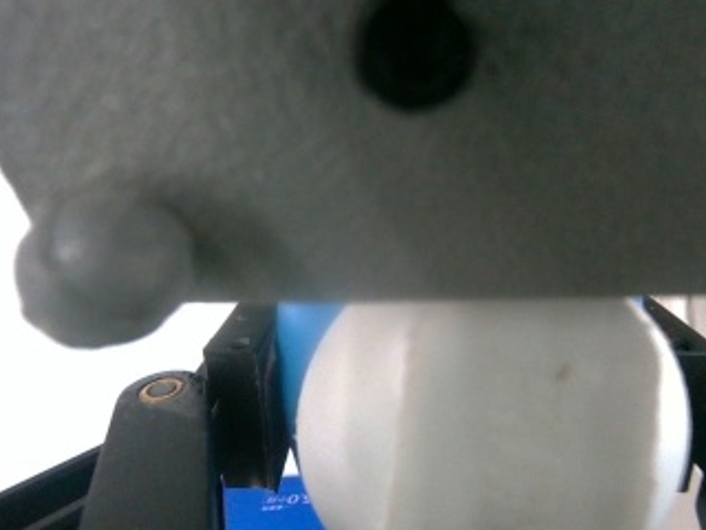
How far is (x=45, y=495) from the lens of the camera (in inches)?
2.73

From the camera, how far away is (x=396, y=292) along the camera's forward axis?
0.052 m

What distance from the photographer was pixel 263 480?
0.080 meters

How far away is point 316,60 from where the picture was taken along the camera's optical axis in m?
0.039

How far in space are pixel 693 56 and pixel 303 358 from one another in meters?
0.064

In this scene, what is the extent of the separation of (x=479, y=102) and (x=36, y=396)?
0.401 m

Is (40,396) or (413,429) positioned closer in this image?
(413,429)

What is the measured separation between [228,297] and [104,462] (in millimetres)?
31

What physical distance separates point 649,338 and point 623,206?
2.3cm

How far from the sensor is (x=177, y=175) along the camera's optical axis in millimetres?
46

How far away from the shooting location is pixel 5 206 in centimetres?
33.0

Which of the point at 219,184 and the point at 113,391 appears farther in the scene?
the point at 113,391

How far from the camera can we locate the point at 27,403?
35.1 centimetres

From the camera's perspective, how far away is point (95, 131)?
0.147 feet

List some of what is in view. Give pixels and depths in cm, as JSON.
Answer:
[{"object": "round white cap", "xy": [490, 422], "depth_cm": 5.7}]

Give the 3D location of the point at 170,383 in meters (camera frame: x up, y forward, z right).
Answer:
(-0.019, 0.078, -0.029)

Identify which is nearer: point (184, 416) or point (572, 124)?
point (572, 124)

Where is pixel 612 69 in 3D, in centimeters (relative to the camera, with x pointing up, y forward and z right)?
(1.6, 3.8, 2.1)
